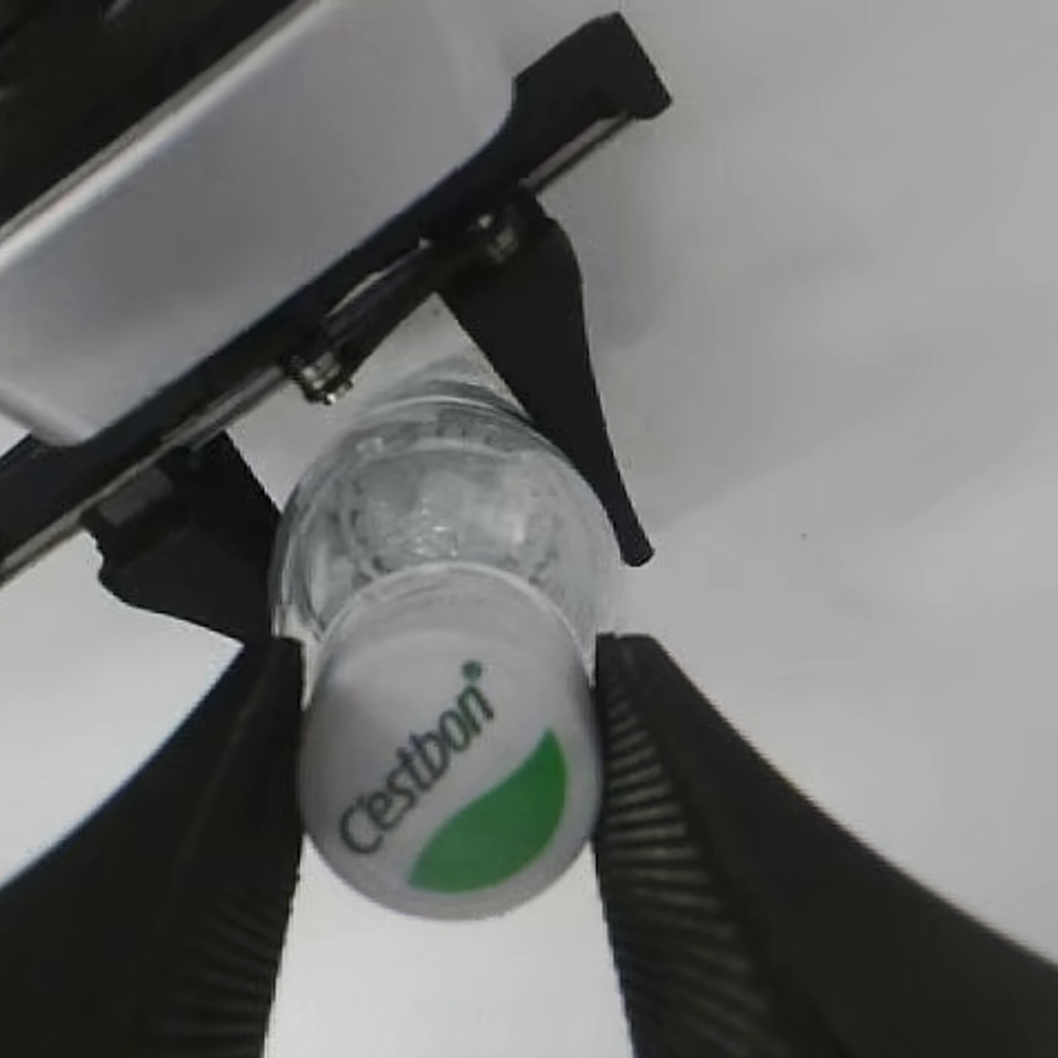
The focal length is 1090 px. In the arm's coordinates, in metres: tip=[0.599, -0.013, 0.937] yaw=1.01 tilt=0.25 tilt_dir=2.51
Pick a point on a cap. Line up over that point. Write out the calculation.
Cap: at (454, 765)
Where the gripper would land: (453, 721)
Offset right in the picture ≈ -0.001 m
Offset up in the picture ≈ 0.002 m
Picture right, in the arm's axes = (cos(yaw), sin(yaw)) = (cos(1.01), sin(1.01)) = (0.532, 0.847)
Picture up, in the arm's axes = (-sin(yaw), cos(yaw)) = (-0.847, 0.532)
Move = offset right · picture right + offset up · picture up = -0.001 · (0.532, 0.847) + 0.002 · (-0.847, 0.532) = (-0.002, 0.000) m
New position = tip + move = (0.599, -0.013) + (-0.002, 0.000) = (0.597, -0.013) m
Distance to move = √((-0.002)² + 0.000²) = 0.002 m
Lined up before the move (within 0.02 m)? 0.002 < 0.02, so yes
